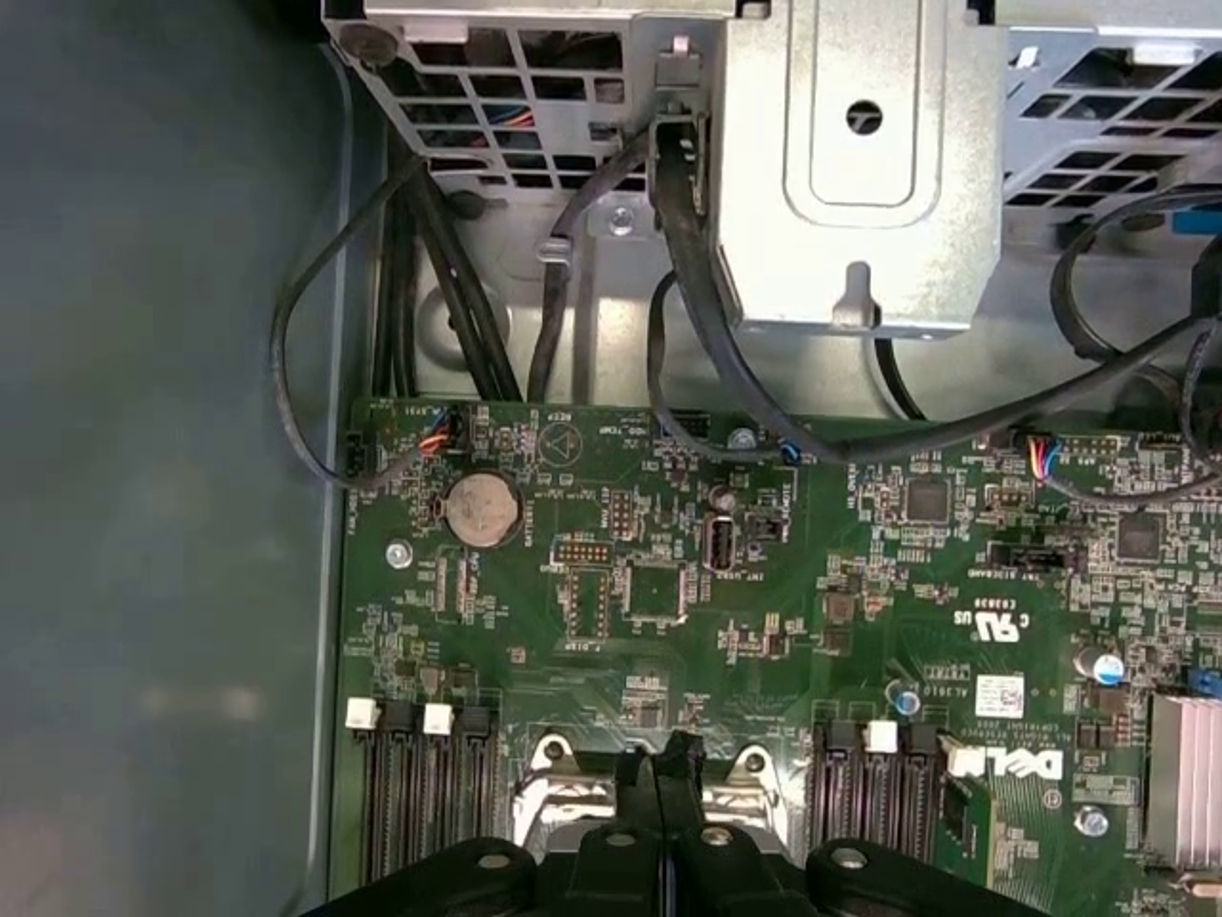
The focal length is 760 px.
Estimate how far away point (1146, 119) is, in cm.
16.2
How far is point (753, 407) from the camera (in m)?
0.161
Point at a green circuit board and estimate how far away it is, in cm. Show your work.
Location: (663, 591)
Endpoints: (340, 646), (1183, 672)
Size in pixels = sqrt((1183 - 340)^2 + (672 - 646)^2) = 843 px
Actual size: about 23.7 cm
Depth = focal length * actual size / size in pixels = 760 * 23.7 / 843 = 21.4 cm
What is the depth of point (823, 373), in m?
0.226
